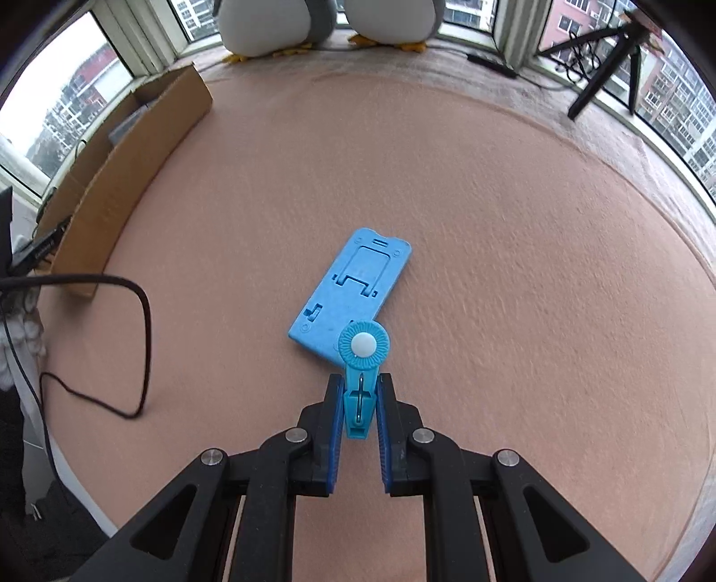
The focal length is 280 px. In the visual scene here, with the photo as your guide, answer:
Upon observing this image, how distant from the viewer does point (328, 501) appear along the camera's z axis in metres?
0.130

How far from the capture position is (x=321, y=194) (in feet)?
0.573

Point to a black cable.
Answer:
(134, 314)

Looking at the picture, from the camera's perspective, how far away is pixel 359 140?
0.607 feet

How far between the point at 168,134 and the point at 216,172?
94 mm

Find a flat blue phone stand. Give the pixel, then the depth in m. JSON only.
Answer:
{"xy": [354, 291], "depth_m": 0.144}

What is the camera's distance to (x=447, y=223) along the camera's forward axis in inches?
6.41

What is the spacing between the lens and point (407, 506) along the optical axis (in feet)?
0.414

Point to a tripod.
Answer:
(613, 58)

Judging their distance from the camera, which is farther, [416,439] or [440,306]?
[440,306]

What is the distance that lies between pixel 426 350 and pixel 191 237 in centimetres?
18.4

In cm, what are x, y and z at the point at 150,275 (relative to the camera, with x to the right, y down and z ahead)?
(-16.8, -2.9, 17.4)

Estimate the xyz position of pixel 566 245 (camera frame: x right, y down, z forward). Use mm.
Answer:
(148, -47, 153)

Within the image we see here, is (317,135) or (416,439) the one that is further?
(317,135)

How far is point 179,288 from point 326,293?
0.376 ft

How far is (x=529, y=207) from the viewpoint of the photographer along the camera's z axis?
0.162 meters

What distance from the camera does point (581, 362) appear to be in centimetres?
13.4

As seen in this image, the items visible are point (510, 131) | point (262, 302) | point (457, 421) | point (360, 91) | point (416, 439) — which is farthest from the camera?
point (360, 91)

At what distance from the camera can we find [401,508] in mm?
126

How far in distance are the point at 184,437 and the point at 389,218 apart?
0.198 metres
